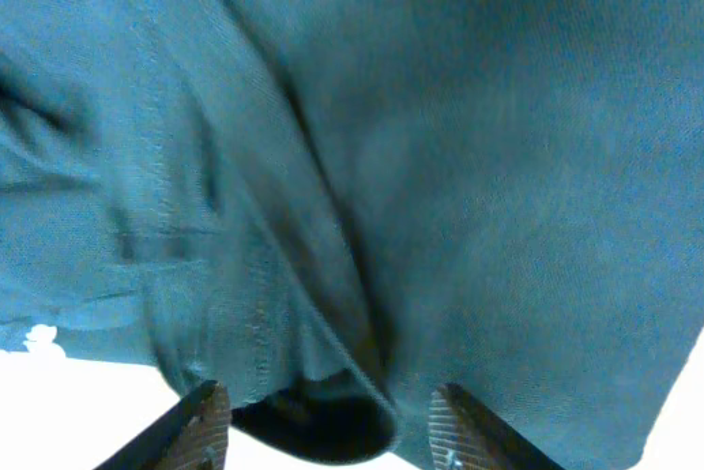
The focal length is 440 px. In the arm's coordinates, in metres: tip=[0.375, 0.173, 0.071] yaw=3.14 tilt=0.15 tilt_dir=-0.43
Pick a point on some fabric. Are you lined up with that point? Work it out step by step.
Fabric: pixel (342, 203)
Spot straight below the gripper: (350, 293)
Gap right in the image: about -0.004 m
Gap up in the image: about 0.028 m
Image right, in the arm's axes = (cos(yaw), sin(yaw)) = (cos(3.14), sin(3.14)) = (-1.000, 0.002)
Image up, in the arm's axes = (-sin(yaw), cos(yaw)) = (-0.002, -1.000)
Move = gap right * image right + gap up * image up = -0.004 * (-1.000, 0.002) + 0.028 * (-0.002, -1.000) = (0.004, -0.028) m
New position = tip + move = (0.375, 0.173) + (0.004, -0.028) = (0.379, 0.145) m
Distance to move = sqrt(0.004^2 + (-0.028)^2) = 0.028 m
Lined up (within 0.02 m)? 0.028 >= 0.02, so no
